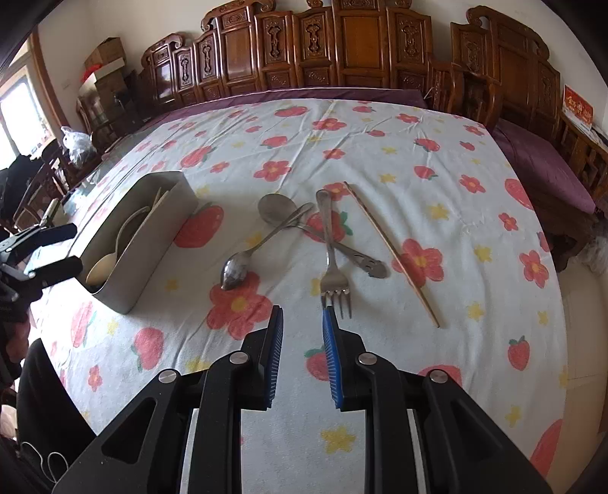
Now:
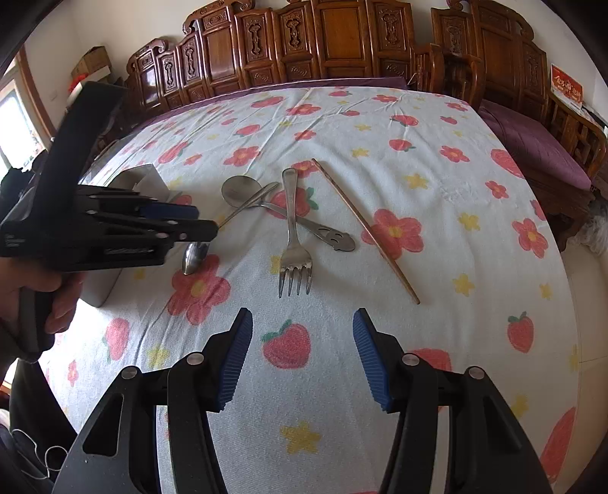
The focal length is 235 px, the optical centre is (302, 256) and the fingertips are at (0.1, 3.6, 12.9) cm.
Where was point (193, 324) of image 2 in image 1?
[236, 339]
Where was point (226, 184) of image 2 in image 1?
[263, 201]
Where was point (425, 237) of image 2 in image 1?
[445, 267]
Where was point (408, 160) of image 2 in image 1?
[431, 189]
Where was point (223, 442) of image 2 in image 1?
[266, 446]
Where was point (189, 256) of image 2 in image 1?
[227, 272]
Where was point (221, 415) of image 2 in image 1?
[266, 422]
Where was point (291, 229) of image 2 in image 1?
[330, 254]
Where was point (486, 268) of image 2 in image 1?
[495, 297]
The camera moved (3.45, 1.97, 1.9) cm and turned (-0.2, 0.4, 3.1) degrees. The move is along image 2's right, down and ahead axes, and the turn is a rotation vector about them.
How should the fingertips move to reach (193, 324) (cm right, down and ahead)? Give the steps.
Same point in image 1: (236, 339)
Lens distortion: too large to triangulate
Depth ~ 17.5 cm
Right of the camera ~ -9.1 cm
Down from the camera ~ 5.7 cm
Offset = (right, down, depth) - fingertips = (-9.1, 5.7, 17.5) - (0.1, 3.6, 12.9) = (-9.2, 2.1, 4.6) cm
If I closed now, would that point be between the fingertips? no
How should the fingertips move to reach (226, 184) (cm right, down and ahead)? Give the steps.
Same point in image 1: (263, 201)
Lens distortion: too large to triangulate
Depth ~ 24.9 cm
Right of the camera ~ -8.7 cm
Down from the camera ~ -8.3 cm
Offset = (right, down, depth) - fingertips = (-8.7, -8.3, 24.9) - (0.1, 3.6, 12.9) = (-8.8, -11.9, 12.0) cm
If I closed now, would that point be between the fingertips? no
